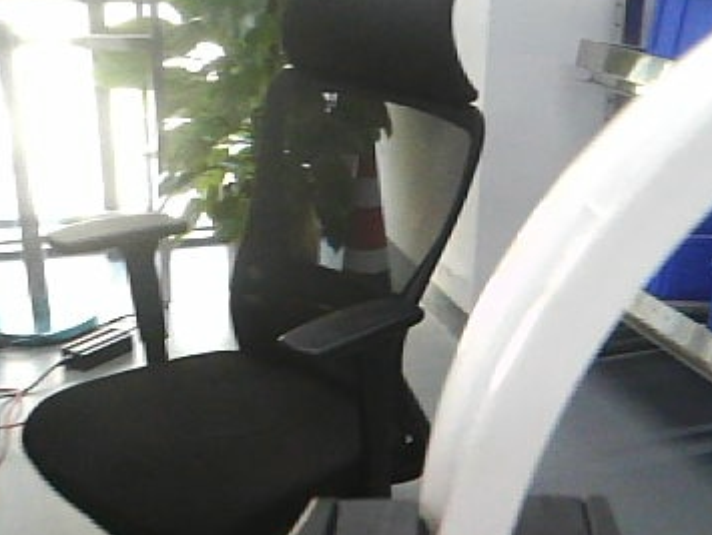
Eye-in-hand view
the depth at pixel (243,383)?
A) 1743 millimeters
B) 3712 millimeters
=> A) 1743 millimeters
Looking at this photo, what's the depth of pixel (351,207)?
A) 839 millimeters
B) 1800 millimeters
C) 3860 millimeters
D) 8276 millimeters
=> B) 1800 millimeters
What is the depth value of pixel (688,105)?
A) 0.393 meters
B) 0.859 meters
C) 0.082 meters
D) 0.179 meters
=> C) 0.082 meters
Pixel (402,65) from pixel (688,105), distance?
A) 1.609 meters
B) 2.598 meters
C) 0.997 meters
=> A) 1.609 meters
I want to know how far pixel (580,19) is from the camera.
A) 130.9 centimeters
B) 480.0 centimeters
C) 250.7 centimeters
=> C) 250.7 centimeters
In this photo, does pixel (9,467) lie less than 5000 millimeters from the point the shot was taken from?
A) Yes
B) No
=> A) Yes
